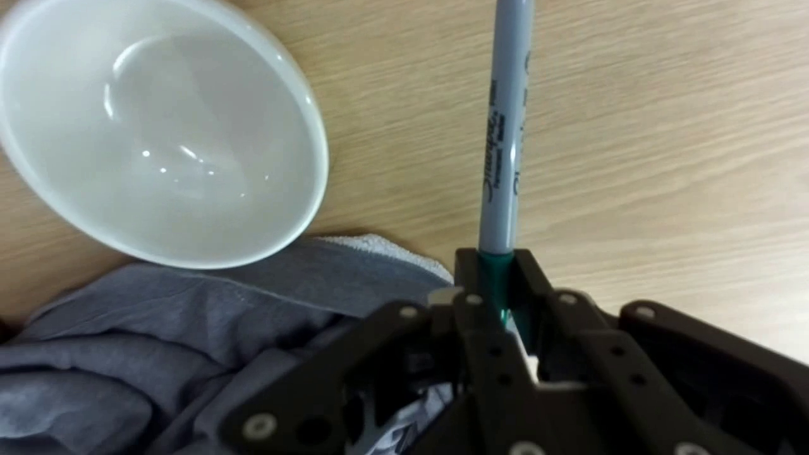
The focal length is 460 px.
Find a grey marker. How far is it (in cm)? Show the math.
Location: (509, 59)
Endpoints: (487, 125), (523, 128)
Span in pixels = √((523 - 487)² + (128 - 125)²) = 36 px
Physical span ≈ 1.1 cm
Distance from the camera = focal length × physical span / span in pixels = 460 × 1.1 / 36 = 14.1 cm
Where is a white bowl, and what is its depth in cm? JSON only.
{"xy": [164, 133], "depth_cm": 22.7}
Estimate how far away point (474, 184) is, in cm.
27.0
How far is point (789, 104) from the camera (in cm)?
24.8
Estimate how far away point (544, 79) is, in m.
0.234
